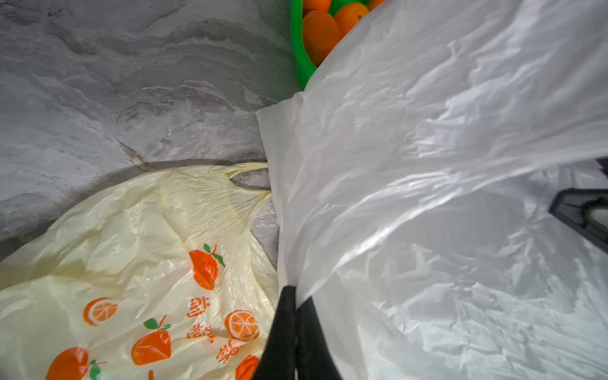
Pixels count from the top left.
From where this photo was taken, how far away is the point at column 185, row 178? approx. 11.6 inches
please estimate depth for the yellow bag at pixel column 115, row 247 approx. 9.9 inches
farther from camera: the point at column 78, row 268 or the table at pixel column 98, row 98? the table at pixel column 98, row 98
